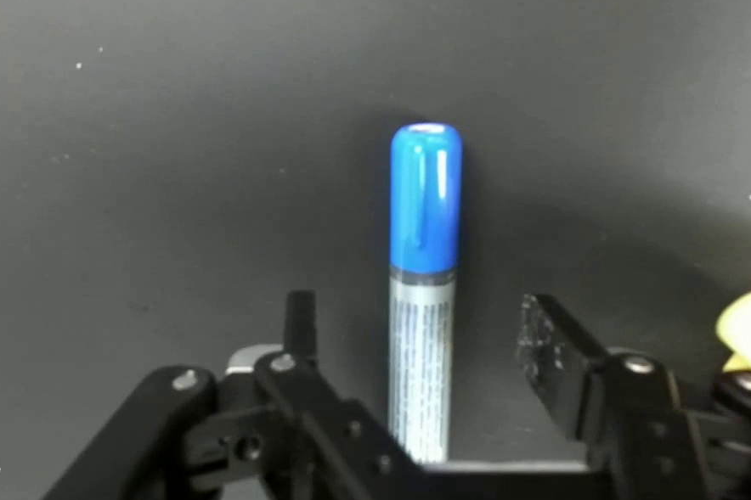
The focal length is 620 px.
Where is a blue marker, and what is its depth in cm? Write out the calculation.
Position in the image: (426, 148)
Edges: (390, 292), (454, 293)
Span in pixels = √((454 - 390)² + (293 - 292)²) = 64 px
Actual span ≈ 1.7 cm
Distance from the camera = focal length × actual span / span in pixels = 620 × 1.7 / 64 = 16.5 cm
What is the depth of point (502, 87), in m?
0.16
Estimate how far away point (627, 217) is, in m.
0.17
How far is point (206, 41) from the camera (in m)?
0.16
